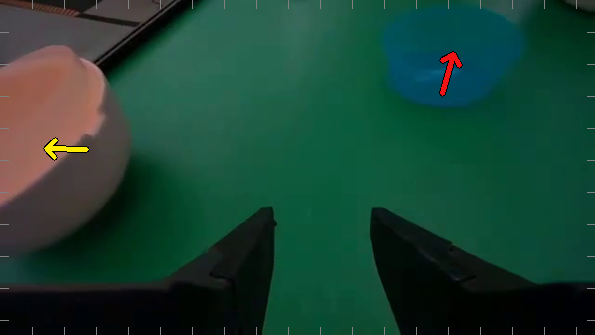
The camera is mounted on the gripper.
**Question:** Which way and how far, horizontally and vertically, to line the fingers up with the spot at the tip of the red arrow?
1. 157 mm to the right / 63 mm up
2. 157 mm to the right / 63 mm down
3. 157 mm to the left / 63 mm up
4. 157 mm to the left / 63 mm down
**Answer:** 1

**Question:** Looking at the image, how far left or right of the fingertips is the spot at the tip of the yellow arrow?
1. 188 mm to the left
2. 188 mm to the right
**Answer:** 1

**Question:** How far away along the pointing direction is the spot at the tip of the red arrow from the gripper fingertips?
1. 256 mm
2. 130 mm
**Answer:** 1

